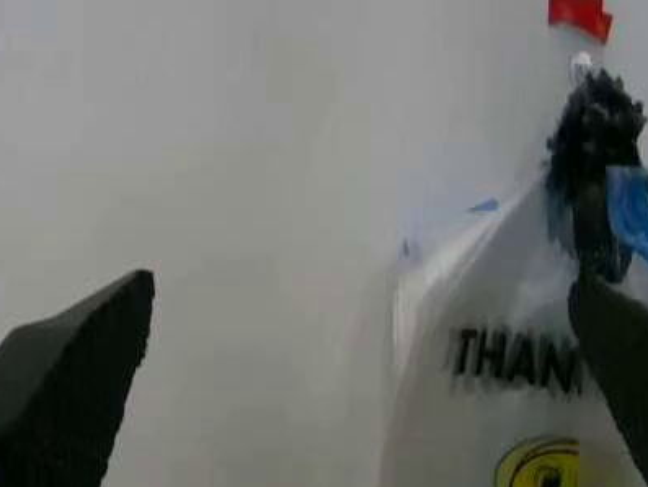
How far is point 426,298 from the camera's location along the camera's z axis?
0.398 m

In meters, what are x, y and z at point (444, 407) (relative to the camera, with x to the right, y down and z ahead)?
(0.100, 0.101, 0.432)

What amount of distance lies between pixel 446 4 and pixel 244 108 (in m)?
0.186

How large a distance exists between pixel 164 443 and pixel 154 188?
163 millimetres

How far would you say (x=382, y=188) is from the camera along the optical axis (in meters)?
0.464

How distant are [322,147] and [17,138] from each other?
0.826 ft

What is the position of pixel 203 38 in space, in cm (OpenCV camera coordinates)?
(-10.0, -12.7, 44.9)

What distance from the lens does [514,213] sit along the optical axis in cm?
43.2

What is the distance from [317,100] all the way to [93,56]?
186mm

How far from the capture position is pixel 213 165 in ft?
1.477

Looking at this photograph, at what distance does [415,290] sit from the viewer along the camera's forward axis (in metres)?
0.406

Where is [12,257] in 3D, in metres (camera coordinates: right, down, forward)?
(-0.258, 0.009, 0.435)

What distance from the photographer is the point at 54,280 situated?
0.439 meters

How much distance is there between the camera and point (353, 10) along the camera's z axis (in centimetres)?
46.0

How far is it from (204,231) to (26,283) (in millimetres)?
151

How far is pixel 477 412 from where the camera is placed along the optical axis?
439mm

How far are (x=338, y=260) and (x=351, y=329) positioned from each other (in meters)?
0.046

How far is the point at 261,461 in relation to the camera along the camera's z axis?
455mm
